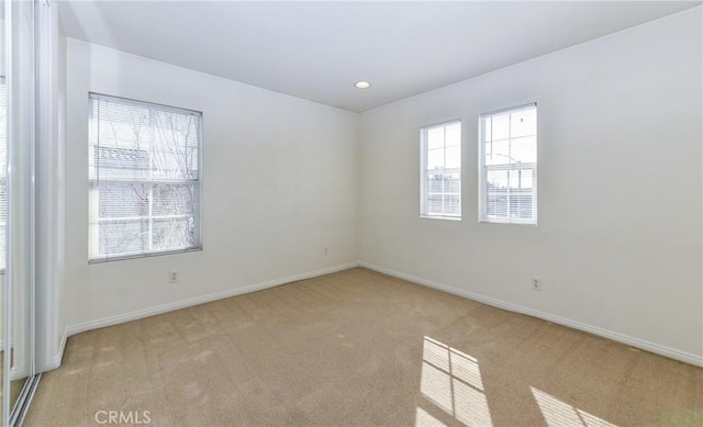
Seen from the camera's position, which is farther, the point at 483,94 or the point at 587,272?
the point at 483,94

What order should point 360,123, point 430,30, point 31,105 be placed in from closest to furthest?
1. point 31,105
2. point 430,30
3. point 360,123

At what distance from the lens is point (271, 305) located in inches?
127

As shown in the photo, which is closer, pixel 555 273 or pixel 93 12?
pixel 93 12

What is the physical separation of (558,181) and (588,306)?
3.65 feet

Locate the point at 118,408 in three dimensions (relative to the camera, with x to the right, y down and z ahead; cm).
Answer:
(-129, 108, 168)

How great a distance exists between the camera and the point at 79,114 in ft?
8.37

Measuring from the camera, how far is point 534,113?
2936 mm

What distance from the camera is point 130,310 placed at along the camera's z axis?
9.28ft

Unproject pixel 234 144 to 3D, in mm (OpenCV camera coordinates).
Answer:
(-1336, -790, 3457)

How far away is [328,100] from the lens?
4133 millimetres

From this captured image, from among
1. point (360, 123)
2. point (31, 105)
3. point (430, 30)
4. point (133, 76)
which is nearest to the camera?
point (31, 105)

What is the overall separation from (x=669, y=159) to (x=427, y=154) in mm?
2218

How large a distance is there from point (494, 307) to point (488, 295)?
149 mm

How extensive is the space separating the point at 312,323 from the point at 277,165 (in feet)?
6.65

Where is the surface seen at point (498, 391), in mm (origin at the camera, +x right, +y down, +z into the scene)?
(889, 1079, 1835)

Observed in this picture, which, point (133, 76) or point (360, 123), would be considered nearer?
point (133, 76)

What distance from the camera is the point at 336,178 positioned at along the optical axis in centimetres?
454

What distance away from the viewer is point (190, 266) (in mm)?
3197

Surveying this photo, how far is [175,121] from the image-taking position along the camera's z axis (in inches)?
122

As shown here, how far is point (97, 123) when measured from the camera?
2676mm

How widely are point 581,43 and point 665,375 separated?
2584 mm

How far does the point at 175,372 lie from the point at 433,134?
140 inches
